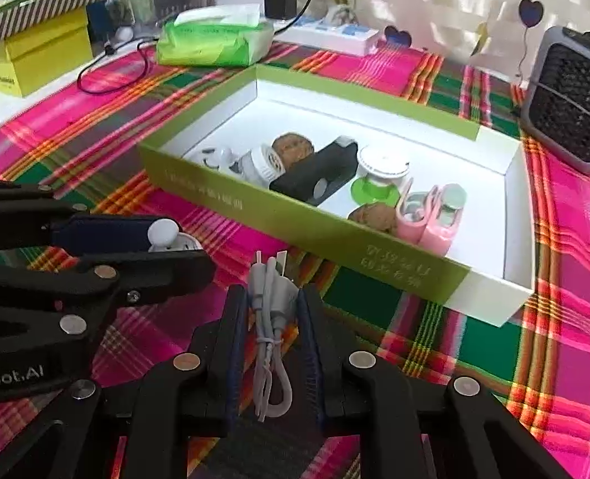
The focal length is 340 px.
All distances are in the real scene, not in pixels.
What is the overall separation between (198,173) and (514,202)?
20.9 cm

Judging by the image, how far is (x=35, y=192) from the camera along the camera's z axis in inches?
4.65

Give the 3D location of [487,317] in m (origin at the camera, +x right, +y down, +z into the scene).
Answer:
(0.103, 0.043, 0.160)

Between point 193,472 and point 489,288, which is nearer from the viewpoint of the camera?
point 193,472

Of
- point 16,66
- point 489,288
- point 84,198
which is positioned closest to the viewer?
point 489,288

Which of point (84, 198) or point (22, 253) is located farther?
point (84, 198)

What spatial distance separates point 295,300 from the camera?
0.123 meters

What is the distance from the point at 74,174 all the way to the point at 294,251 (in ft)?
0.618

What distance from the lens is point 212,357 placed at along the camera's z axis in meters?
0.083

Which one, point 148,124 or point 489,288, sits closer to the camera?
point 489,288

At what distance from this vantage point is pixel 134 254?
110 mm

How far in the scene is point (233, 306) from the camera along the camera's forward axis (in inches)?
4.16

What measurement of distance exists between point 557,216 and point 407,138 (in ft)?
0.480

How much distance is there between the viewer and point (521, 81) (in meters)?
0.401

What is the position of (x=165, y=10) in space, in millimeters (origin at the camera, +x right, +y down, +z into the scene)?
(-223, -402, 476)

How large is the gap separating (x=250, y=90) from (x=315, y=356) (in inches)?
10.48

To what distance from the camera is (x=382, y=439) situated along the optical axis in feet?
0.186

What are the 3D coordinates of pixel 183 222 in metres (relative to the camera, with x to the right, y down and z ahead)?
(-0.068, -0.010, 0.202)

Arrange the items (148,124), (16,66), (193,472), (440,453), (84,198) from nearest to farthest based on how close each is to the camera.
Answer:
1. (440,453)
2. (193,472)
3. (84,198)
4. (148,124)
5. (16,66)

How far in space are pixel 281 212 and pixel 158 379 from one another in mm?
117

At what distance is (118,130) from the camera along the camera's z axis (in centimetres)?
27.3

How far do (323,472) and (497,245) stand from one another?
0.168 m

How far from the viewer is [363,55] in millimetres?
406
